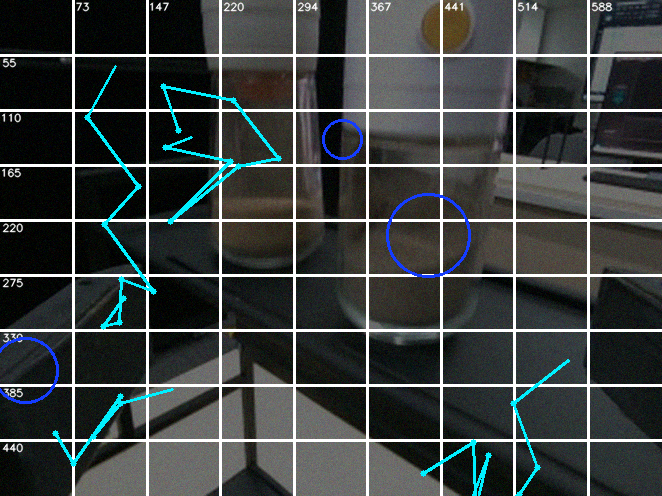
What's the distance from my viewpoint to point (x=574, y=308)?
21.3 cm.
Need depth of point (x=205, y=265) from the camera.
23.4 cm.
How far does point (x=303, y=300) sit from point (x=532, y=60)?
691.1 cm.
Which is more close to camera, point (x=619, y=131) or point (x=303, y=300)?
Point (x=303, y=300).
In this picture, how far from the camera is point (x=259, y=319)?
18.4 cm.
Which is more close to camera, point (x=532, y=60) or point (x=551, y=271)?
Point (x=551, y=271).
